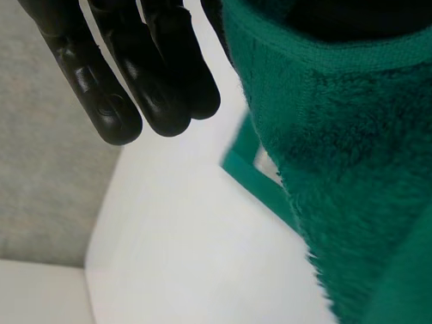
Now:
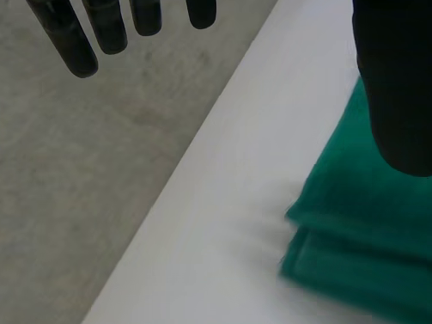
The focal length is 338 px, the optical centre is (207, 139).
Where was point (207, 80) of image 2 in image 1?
out of view
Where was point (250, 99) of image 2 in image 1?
out of view
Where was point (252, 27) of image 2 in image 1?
out of view
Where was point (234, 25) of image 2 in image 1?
out of view
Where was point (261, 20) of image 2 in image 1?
out of view
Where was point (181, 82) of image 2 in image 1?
out of view
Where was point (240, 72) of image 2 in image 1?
out of view
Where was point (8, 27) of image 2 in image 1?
out of view
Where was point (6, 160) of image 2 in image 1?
out of view
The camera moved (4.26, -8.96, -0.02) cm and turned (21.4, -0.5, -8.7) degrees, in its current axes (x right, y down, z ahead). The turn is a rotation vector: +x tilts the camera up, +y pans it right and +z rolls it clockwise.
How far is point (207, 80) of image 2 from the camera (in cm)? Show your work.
In image 1: out of view, so can't triangulate
Estimated depth ≈ 71.4 cm
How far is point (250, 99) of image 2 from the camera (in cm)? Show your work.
In image 1: out of view, so can't triangulate
Estimated depth ≈ 55.1 cm
